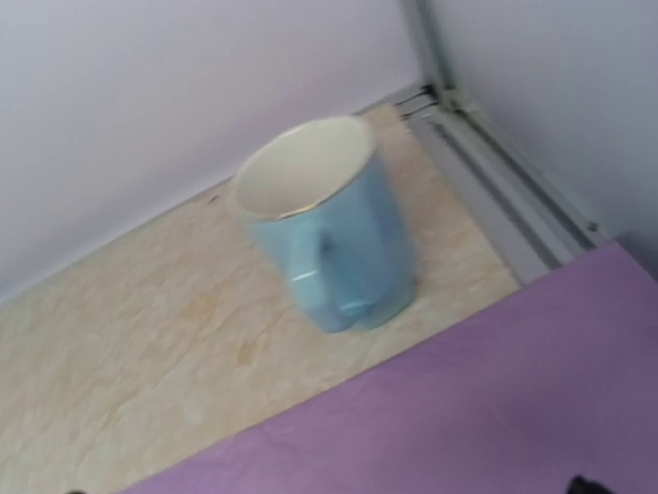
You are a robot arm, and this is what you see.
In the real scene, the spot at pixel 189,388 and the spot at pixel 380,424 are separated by 6 inches, point to point.
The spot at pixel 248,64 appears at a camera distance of 20 inches.
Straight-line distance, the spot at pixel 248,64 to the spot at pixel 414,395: 15 inches.
